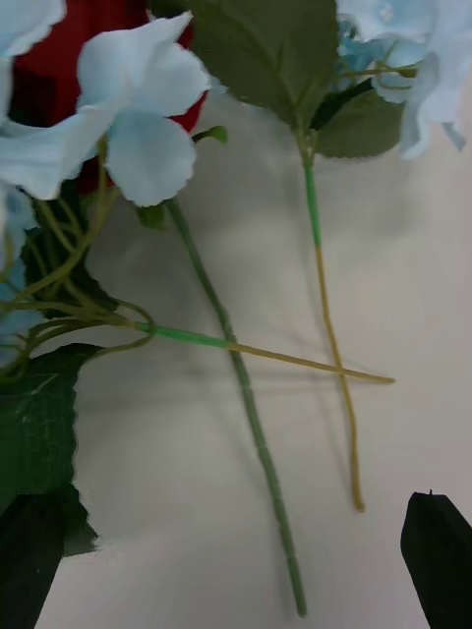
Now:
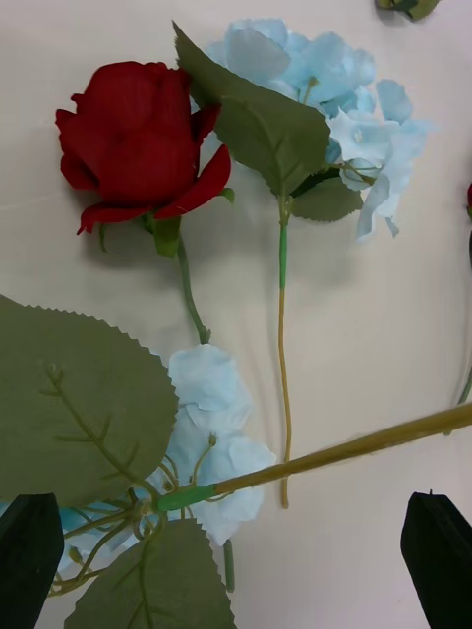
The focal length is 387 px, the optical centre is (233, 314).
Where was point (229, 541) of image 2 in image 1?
[294, 558]
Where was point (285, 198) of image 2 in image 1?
[304, 131]
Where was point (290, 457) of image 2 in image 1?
[359, 451]
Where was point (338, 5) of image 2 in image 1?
out of view
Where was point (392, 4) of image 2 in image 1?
out of view
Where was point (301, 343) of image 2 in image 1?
[355, 311]
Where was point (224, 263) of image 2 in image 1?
[243, 228]
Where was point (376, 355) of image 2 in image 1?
[457, 314]
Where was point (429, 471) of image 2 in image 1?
out of view
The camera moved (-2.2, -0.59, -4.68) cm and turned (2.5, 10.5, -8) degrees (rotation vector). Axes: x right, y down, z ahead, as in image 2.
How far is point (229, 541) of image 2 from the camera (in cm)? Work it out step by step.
In image 1: (294, 558)
Lens distortion: small
Without the rotation = (294, 558) rotated by (-2.5, -10.5, 8) degrees = (187, 583)
Parallax in x = 187 - 229 = -42 px
Pixels from centre = 187 - 233 = -46 px
Depth = (focal length · move right - pixels from centre · move ahead) / parallax = (387 · (-2.2) - (-46) · (-4.68)) / (-42) = (-851.4 - 215.28) / (-42) = -1066.68 / (-42) = 25.4 cm
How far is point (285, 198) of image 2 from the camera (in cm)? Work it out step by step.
In image 1: (304, 131)
Lens distortion: small
Without the rotation = (304, 131) rotated by (-2.5, -10.5, 8) degrees = (254, 161)
Parallax in y = 161 - 198 = -37 px
Pixels from centre = 161 - 314 = -153 px
Depth = (focal length · move down - pixels from centre · move ahead) / parallax = (387 · (-0.59) - (-153) · (-4.68)) / (-37) = (-228.33 - 716.04) / (-37) = -944.37 / (-37) = 25.5 cm
